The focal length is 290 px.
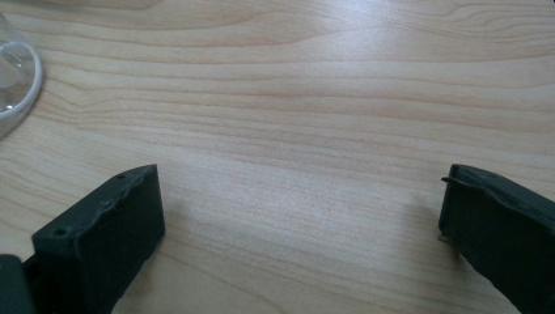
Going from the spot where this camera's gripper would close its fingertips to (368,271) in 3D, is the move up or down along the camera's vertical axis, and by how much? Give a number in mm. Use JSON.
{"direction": "down", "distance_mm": 30}

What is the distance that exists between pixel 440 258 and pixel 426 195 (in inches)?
0.85

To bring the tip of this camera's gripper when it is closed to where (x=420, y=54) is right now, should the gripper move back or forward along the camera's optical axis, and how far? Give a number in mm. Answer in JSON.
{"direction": "forward", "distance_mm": 21}

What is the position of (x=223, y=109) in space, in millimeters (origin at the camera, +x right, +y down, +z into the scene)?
(-22, -20, 119)

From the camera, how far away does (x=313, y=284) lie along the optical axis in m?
0.088

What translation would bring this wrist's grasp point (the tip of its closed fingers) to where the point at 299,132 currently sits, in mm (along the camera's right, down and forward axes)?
(0, -16, 1)

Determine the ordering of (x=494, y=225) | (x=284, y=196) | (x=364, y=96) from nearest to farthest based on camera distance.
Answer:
1. (x=494, y=225)
2. (x=284, y=196)
3. (x=364, y=96)

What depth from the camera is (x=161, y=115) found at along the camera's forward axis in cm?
11.7

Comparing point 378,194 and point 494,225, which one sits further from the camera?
point 378,194

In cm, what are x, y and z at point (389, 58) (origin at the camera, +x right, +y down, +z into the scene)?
(5.2, -4.6, 13.2)

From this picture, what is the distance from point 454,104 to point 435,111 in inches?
0.41

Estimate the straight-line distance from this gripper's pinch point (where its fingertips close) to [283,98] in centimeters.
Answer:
3.3

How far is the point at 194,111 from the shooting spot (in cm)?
11.8

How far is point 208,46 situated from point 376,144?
0.293 ft

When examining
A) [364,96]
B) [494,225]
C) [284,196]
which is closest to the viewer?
[494,225]

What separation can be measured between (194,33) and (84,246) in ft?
0.377

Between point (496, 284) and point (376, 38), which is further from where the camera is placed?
point (376, 38)

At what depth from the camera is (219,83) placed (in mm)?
125

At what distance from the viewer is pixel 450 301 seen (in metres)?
0.086

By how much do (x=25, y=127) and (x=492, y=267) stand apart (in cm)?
16.5

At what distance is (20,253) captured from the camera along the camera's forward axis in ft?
0.300

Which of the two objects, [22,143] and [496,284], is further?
[22,143]

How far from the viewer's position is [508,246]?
0.209 ft

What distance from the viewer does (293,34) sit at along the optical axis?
0.456ft

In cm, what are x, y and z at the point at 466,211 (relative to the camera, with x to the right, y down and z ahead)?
(5.0, 1.4, 7.4)

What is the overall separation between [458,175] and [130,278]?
0.089 metres

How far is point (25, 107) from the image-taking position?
116 millimetres
